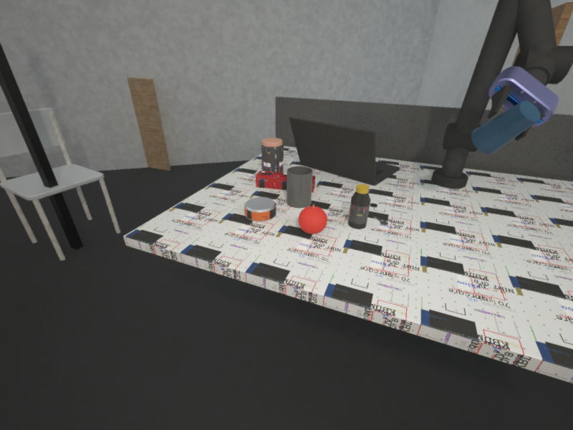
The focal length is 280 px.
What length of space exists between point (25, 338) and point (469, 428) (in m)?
1.914

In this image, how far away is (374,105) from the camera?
117.0cm

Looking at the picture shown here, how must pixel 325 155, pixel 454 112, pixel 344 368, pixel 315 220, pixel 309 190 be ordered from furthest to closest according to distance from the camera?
pixel 344 368, pixel 454 112, pixel 325 155, pixel 309 190, pixel 315 220

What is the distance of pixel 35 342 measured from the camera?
130.7 cm

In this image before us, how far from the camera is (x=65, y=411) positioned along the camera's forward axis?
1.059 m

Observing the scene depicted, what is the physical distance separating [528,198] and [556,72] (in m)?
0.379

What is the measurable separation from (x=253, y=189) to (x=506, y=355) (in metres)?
0.723

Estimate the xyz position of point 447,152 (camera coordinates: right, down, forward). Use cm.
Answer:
(53.2, -20.7, 93.8)

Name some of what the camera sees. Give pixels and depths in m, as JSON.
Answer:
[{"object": "jar", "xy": [272, 155], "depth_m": 0.981}, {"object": "mug", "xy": [299, 186], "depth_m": 0.779}, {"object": "bottle", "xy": [359, 207], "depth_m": 0.686}, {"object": "can", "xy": [260, 209], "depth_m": 0.727}]

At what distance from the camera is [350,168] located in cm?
97.2

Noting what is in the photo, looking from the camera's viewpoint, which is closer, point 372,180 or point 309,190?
point 309,190

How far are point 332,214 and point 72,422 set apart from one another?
3.930ft

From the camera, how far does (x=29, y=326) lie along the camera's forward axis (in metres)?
1.386

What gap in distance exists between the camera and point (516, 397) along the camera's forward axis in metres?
1.120

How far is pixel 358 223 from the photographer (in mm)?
707

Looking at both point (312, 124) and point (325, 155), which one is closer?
point (312, 124)

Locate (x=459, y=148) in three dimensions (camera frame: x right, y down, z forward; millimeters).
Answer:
(549, -210, 901)

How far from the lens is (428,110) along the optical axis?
3.627 feet
